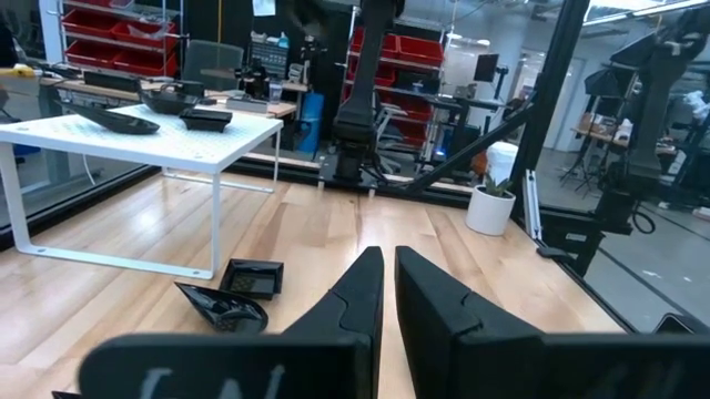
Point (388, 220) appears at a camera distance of 25.7 inches.
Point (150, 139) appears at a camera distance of 15.3 inches.
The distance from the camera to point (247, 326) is 13.0 inches.
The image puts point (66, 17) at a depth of 117.7 inches.
